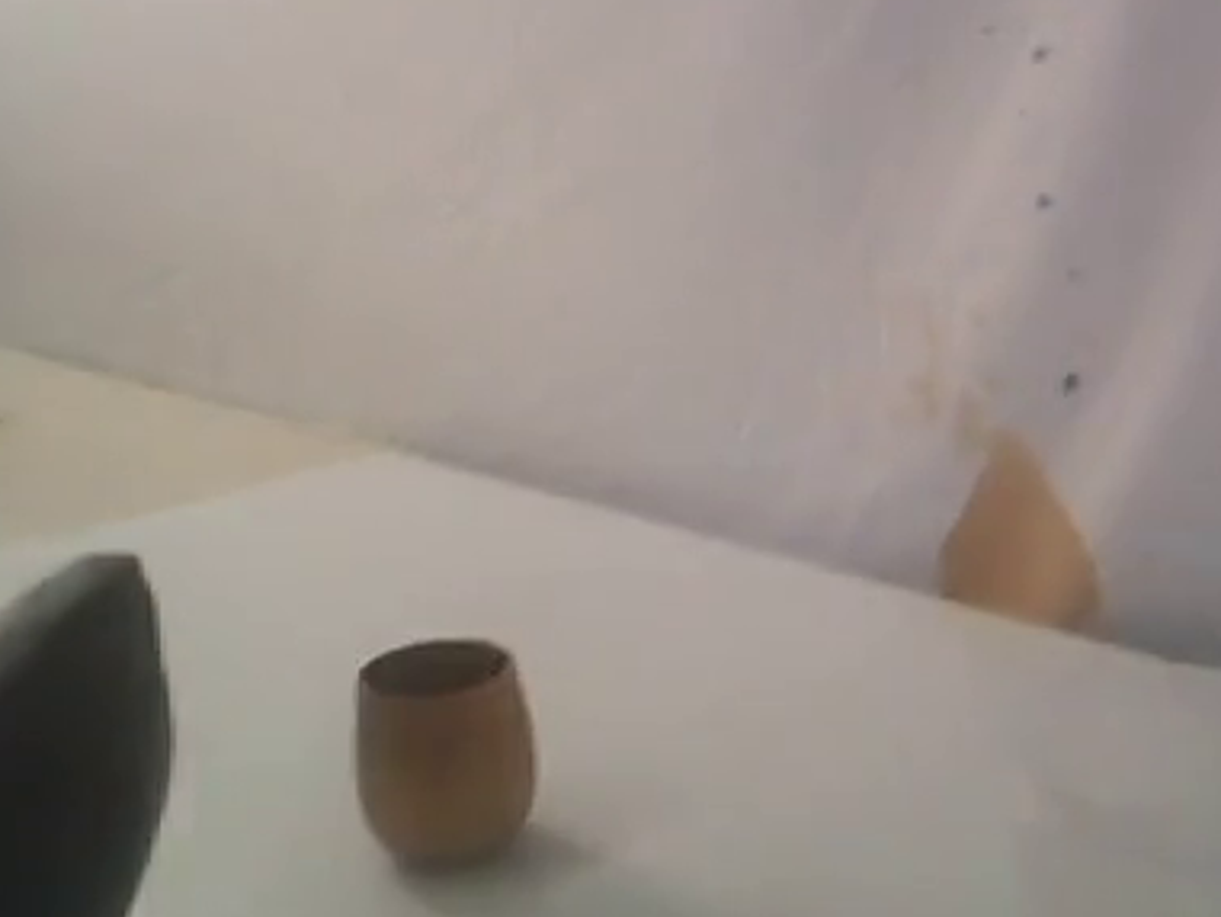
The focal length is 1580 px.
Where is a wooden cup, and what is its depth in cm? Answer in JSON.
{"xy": [440, 755], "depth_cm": 66.3}
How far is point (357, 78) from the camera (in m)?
1.316
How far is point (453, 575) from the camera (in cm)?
107.1
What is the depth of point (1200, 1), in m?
0.825
